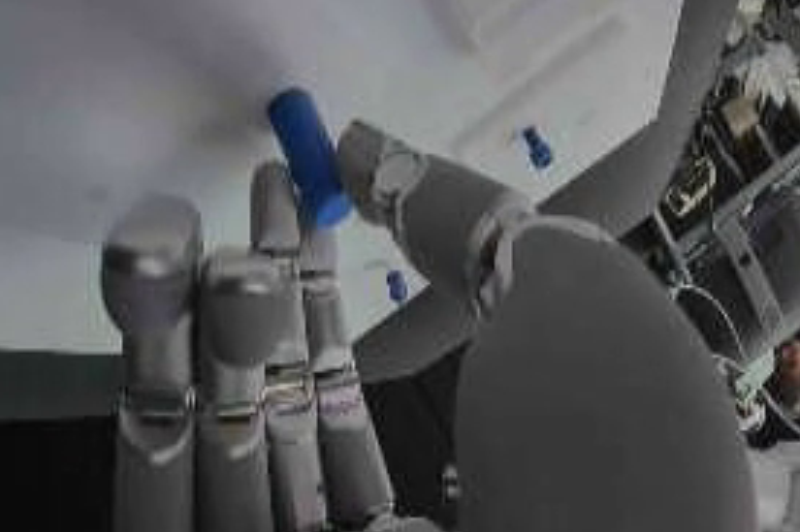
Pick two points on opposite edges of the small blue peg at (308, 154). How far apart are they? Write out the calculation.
Real span: about 4.4 cm
Endpoints: (286, 88), (334, 229)
Span in pixels = sqrt((334 - 286)^2 + (229 - 88)^2) = 149 px
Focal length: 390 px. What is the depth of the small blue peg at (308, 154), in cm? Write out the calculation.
Depth = focal length * real span / span in pixels = 390 * 4.4 / 149 = 11.5 cm
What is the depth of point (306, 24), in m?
0.114
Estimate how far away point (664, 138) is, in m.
0.348
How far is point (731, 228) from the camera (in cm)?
98.2
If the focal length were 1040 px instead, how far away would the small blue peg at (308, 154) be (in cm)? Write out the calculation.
Depth = focal length * real span / span in pixels = 1040 * 4.4 / 149 = 30.7 cm
